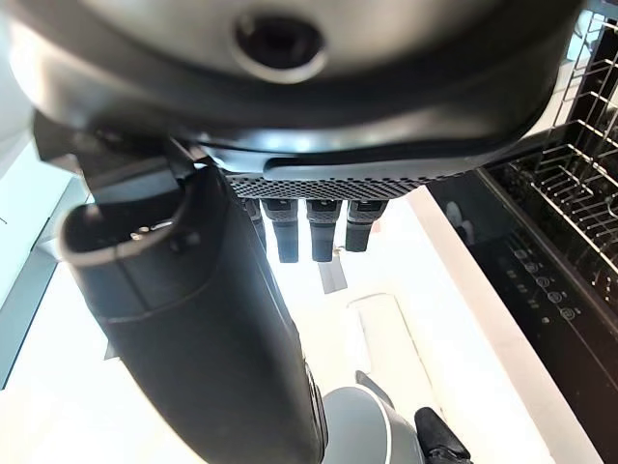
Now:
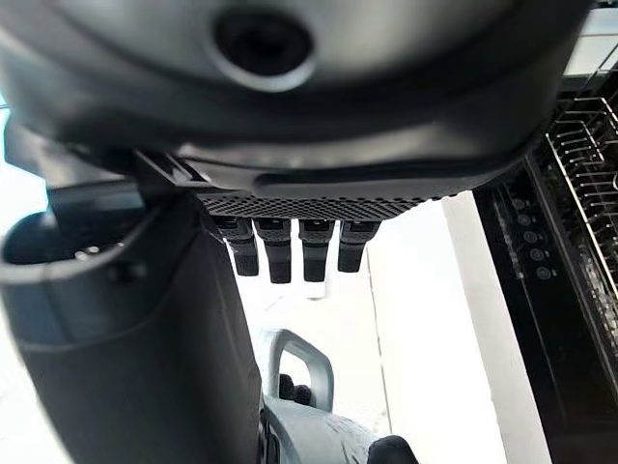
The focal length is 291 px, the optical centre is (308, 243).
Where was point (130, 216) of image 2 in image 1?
moved
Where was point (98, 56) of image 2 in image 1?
moved
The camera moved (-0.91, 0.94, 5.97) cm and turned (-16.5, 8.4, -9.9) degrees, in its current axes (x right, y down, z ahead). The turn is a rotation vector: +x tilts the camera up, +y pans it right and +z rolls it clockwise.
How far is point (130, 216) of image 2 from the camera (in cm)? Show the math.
Match in image 1: it moved, so can't triangulate
Depth by eye ~ 5.3 cm
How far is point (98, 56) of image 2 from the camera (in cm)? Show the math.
Match in image 1: it moved, so can't triangulate
Depth by eye ~ 4.1 cm
